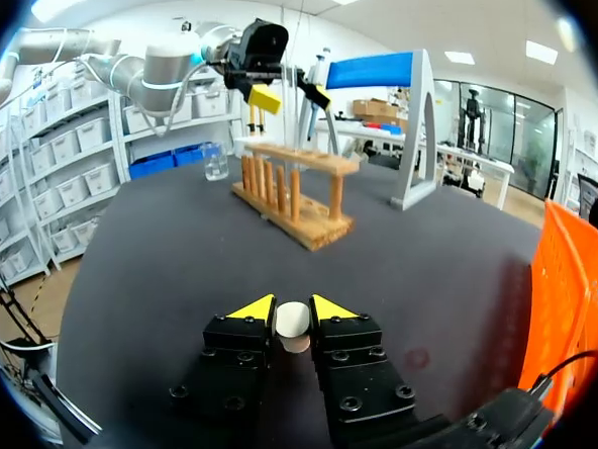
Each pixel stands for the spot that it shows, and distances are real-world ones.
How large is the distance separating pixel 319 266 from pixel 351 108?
12.037 ft

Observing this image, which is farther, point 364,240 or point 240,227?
point 240,227

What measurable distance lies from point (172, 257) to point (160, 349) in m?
0.12

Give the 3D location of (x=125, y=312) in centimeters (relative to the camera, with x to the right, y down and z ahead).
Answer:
(-15.9, 8.3, 13.5)

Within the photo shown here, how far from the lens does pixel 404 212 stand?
0.972ft

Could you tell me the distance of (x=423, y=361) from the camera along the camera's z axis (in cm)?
10.2

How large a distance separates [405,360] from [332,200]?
18.1 cm

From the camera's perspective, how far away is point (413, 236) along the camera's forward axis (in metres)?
0.24

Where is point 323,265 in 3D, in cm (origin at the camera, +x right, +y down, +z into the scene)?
(2.4, 4.0, 20.3)

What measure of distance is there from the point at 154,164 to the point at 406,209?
1817 millimetres

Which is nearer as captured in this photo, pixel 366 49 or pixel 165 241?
pixel 165 241

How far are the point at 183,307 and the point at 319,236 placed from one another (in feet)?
0.50

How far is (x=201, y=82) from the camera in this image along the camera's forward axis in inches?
61.90

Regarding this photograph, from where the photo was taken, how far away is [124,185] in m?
0.53

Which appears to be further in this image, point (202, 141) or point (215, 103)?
point (202, 141)

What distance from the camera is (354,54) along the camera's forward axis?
2716mm

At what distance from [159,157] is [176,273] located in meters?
2.19

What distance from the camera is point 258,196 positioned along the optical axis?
32.7 cm

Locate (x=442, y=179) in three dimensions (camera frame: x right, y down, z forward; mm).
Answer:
(2120, -647, 2565)

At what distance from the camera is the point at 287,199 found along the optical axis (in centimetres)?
30.7

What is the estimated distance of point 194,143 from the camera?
2.04m

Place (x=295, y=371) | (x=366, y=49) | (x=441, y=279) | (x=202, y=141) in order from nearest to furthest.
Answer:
1. (x=295, y=371)
2. (x=441, y=279)
3. (x=202, y=141)
4. (x=366, y=49)

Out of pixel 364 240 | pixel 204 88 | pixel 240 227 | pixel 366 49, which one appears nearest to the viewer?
pixel 364 240
